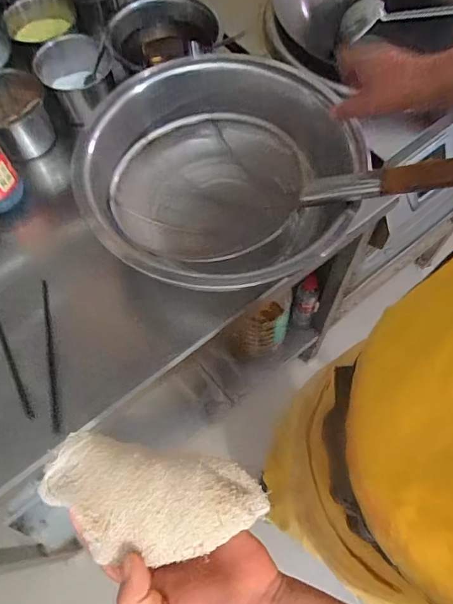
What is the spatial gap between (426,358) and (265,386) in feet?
2.99

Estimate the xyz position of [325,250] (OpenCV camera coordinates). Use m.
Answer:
(0.125, -0.060, 0.537)

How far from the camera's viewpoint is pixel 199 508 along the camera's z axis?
26.5cm

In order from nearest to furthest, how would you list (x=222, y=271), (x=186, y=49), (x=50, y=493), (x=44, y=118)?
(x=50, y=493) < (x=222, y=271) < (x=44, y=118) < (x=186, y=49)

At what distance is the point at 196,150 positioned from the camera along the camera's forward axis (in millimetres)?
716

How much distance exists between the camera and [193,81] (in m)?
0.68

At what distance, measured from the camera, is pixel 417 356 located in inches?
10.45

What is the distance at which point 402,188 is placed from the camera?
500 mm

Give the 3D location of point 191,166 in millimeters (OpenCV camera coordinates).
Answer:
(-56, -212, 723)

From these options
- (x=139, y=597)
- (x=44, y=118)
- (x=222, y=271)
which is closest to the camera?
(x=139, y=597)

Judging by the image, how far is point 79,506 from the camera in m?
0.28

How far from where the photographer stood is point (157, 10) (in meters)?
0.85

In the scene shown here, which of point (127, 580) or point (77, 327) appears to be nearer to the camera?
point (127, 580)

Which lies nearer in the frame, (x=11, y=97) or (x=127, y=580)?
(x=127, y=580)

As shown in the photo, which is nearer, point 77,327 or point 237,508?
point 237,508

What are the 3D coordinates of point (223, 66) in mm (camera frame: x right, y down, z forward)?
(-3, -336, 675)

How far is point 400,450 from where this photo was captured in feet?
0.86

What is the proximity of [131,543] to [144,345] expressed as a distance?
59.1cm

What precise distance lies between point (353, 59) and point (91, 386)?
2.142 feet

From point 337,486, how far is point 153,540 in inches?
6.81

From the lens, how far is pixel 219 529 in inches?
10.27

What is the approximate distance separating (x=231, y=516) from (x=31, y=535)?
886 mm

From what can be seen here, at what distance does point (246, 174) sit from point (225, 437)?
660mm
